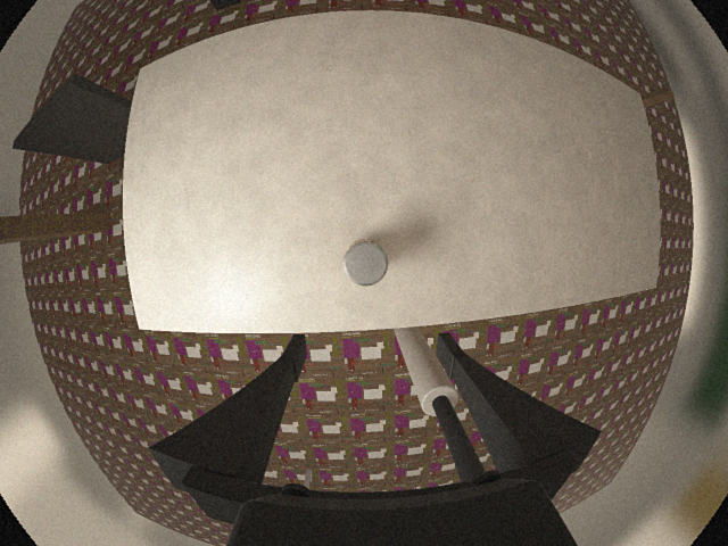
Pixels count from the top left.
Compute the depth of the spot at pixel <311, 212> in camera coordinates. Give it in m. 0.486 m
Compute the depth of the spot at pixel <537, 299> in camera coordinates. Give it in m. 0.530 m
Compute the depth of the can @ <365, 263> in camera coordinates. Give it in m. 0.382 m
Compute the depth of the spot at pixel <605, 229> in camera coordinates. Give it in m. 0.507 m
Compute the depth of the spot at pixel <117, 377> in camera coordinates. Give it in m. 1.534 m
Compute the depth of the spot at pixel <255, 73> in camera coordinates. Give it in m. 0.429 m
